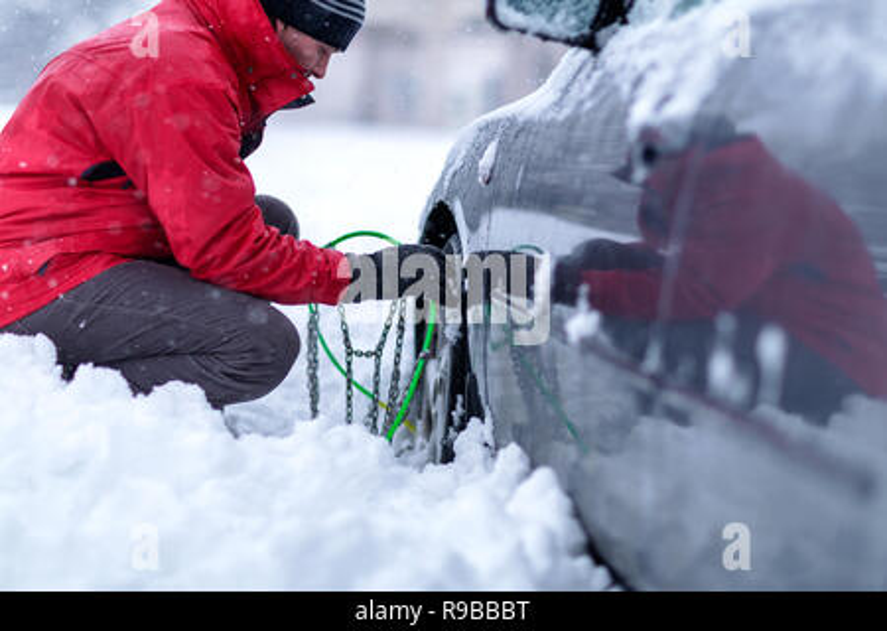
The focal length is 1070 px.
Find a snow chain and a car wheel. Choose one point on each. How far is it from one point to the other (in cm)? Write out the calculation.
Snow chain: at (373, 353), depth ≈ 298.0 cm
Car wheel: at (446, 383), depth ≈ 272.7 cm
Difference in the image plane ≈ 21.3 cm
Depth difference = 298.0 - 272.7 = 25.3 cm
Distance = sqrt(difference in the image plane^2 + depth difference^2) = sqrt(21.3^2 + 25.3^2) = 33.1 cm
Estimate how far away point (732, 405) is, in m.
1.655
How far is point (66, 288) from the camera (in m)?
2.591
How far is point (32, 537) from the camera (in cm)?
195.8
